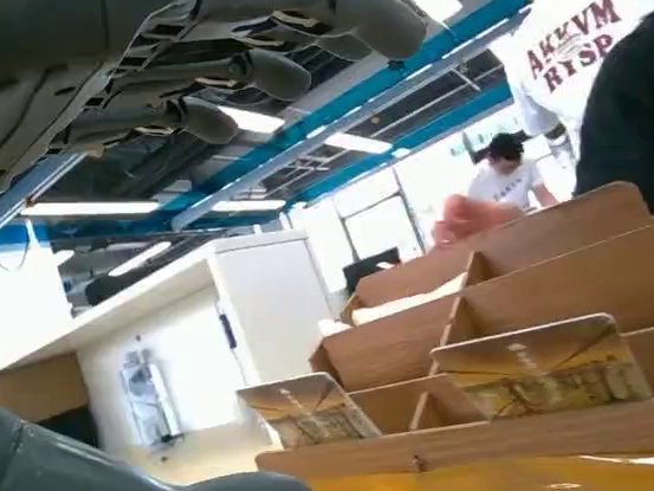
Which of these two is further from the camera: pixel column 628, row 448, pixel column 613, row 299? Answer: The farther one is pixel column 613, row 299.
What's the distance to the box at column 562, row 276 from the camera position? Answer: The depth is 25.8 cm.
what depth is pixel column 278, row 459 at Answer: Pixel column 278, row 459 sits about 24.9 cm away.
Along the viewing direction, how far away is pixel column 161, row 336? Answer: It's 87.6 cm away.
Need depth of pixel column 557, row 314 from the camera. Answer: The depth is 26.1 cm.
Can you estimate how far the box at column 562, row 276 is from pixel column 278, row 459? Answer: Looks like 16.9 cm.
